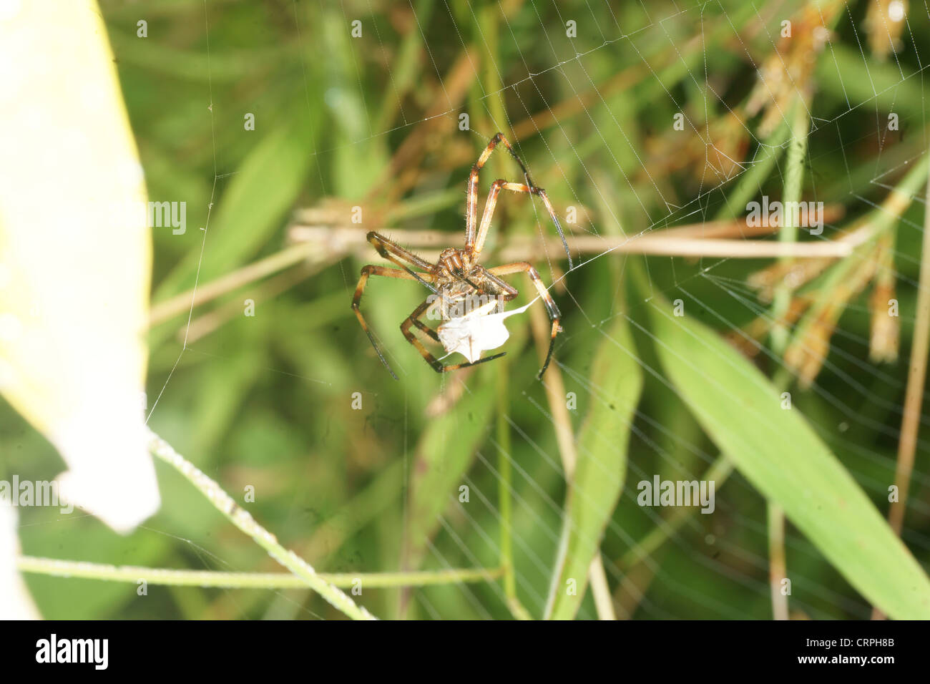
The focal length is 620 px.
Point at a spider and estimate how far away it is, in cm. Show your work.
Pixel: (461, 271)
Opposite edges: (378, 356), (541, 189)
Size in pixels = √((541 − 378)² + (356 − 189)²) = 233 px
True size ≈ 4.3 cm
Distance from the camera = focal length × true size ÷ size in pixels = 620 × 4.3 ÷ 233 = 11.4 cm
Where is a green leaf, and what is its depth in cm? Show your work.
Pixel: (596, 467)
Opposite edges: (563, 618), (624, 319)
Size in pixels = √((624 − 563)² + (618 − 319)²) = 305 px
True size ≈ 5.6 cm
Distance from the camera = focal length × true size ÷ size in pixels = 620 × 5.6 ÷ 305 = 11.4 cm
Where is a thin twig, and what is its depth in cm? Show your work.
Pixel: (588, 243)
Opposite edges: (290, 234), (853, 247)
Size in pixels = √((853 − 290)² + (247 − 234)²) = 563 px
True size ≈ 10.8 cm
Distance from the camera = focal length × true size ÷ size in pixels = 620 × 10.8 ÷ 563 = 11.9 cm
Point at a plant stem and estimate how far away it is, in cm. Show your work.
Pixel: (782, 333)
Opposite edges: (775, 616), (797, 102)
Size in pixels = √((797 − 775)² + (616 − 102)²) = 514 px
True size ≈ 9.8 cm
Distance from the camera = focal length × true size ÷ size in pixels = 620 × 9.8 ÷ 514 = 11.8 cm
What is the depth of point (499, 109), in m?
0.123
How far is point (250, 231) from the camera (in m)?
0.128
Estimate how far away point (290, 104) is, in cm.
13.5
